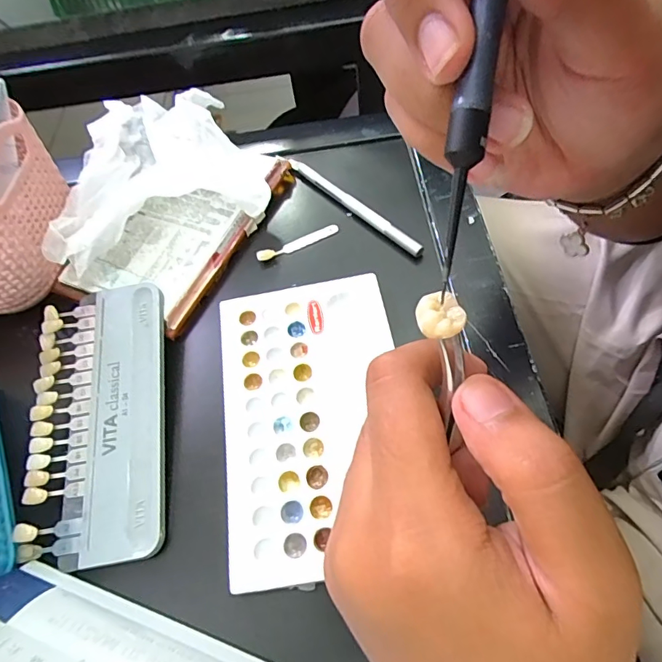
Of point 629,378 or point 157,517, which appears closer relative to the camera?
point 157,517

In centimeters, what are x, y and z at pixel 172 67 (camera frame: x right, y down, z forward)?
(-12.2, -20.3, 35.6)

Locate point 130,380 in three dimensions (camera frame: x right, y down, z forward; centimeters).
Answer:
(-10.7, 2.6, 24.6)

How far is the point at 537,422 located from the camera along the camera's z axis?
102mm

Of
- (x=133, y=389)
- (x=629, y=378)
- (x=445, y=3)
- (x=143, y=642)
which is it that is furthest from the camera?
(x=629, y=378)

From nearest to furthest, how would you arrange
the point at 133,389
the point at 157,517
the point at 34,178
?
the point at 157,517 < the point at 133,389 < the point at 34,178

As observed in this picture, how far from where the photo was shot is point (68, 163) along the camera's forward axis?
36.8 cm

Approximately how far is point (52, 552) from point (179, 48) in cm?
34.7

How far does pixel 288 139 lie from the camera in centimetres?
35.4

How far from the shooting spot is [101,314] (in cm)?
26.6

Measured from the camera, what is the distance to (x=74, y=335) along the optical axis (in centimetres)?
26.3

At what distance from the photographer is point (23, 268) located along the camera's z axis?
0.888ft

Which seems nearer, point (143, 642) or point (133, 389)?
point (143, 642)

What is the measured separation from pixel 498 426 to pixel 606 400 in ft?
1.040

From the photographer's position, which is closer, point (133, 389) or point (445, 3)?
point (445, 3)

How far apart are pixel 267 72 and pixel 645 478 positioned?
16.53 inches

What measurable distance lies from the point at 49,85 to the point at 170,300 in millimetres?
237

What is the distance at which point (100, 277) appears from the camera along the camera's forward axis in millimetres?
286

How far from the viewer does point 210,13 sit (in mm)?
356

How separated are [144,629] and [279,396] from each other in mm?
112

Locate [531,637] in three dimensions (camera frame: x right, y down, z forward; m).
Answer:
(0.041, 0.063, 0.095)

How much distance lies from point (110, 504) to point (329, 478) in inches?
4.14

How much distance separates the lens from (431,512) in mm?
101
